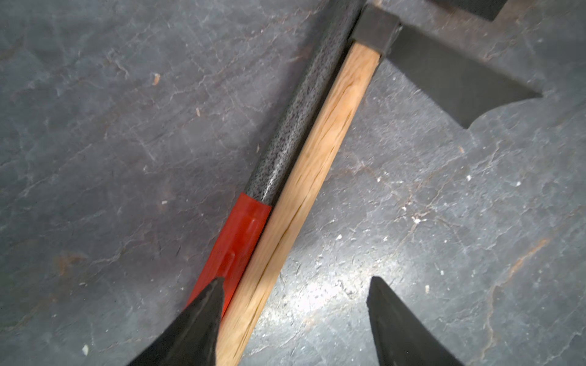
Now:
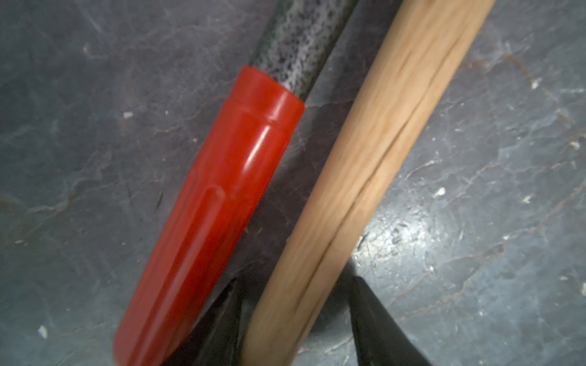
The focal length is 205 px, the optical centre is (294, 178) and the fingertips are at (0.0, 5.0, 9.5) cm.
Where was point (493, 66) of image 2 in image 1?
[357, 172]
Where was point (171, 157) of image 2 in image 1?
[187, 225]
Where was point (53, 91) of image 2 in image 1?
[122, 191]
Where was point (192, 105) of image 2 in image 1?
[202, 196]
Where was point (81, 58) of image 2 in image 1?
[141, 173]
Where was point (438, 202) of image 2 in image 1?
[339, 243]
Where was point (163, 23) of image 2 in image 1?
[189, 155]
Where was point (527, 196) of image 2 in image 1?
[385, 237]
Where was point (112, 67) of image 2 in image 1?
[158, 177]
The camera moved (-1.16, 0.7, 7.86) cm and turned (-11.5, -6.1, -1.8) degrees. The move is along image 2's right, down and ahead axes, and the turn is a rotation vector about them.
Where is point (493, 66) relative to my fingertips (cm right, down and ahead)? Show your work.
Same point in image 1: (357, 172)
Lens distortion: small
With the camera's turn undone = (357, 172) rotated by (11.5, 6.1, 1.8) degrees = (385, 131)
Shift in x = 385 − 493 = -108 px
Pixels from centre = 385 − 294 = 91 px
Depth = (focal length × move right − pixels from centre × move ahead) ÷ shift = (205 × (-1.16) − 91 × 7.86) ÷ (-108) = (-237.8 − 715.26) ÷ (-108) = -953.06 ÷ (-108) = 8.8 cm
Right of the camera ≈ 8.6 cm
Down from the camera ≈ -4.5 cm
Offset = (right, down, depth) − fingertips = (8.6, -4.5, 8.8) − (0.0, 5.0, 9.5) = (8.6, -9.5, -0.7) cm
Would the fingertips close on that exact spot? no
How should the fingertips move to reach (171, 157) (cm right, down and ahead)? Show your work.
Same point in image 1: (187, 225)
Lens distortion: small
With the camera's turn undone = (187, 225) rotated by (11.5, 6.1, 1.8) degrees = (215, 179)
Shift in x = 215 − 171 = 44 px
Pixels from centre = 215 − 294 = -79 px
Depth = (focal length × move right − pixels from centre × move ahead) ÷ shift = (205 × (-1.16) − (-79) × 7.86) ÷ 44 = (-237.8 − (-620.94)) ÷ 44 = 383.14 ÷ 44 = 8.7 cm
Right of the camera = (x − centre x) × depth ÷ focal length = (171 − 294) × 8.7 ÷ 205 = -5.2 cm
Down from the camera = (y − centre y) × depth ÷ focal length = (157 − 178) × 8.7 ÷ 205 = -0.9 cm
Offset = (right, down, depth) − fingertips = (-5.2, -0.9, 8.7) − (0.0, 5.0, 9.5) = (-5.2, -5.9, -0.8) cm
Would the fingertips close on that exact spot? no
